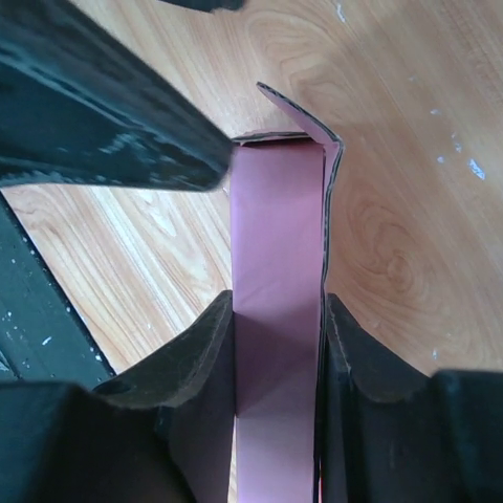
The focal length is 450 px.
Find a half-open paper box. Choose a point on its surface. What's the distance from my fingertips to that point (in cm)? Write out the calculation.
Where the fingertips would meet: at (258, 303), depth: about 14.9 cm
Half-open paper box: at (285, 162), depth: about 10.5 cm
Forward = object depth - fingertip depth = 10.5 - 14.9 = -4.4 cm
Right of the fingertips: about 0.8 cm
Down from the fingertips: about -3.8 cm
Distance = sqrt(forward^2 + right^2 + down^2) = sqrt((-4.4)^2 + 0.8^2 + (-3.8)^2) = 5.9 cm
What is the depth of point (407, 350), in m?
0.195
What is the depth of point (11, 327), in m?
0.266
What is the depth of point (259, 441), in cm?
12.2
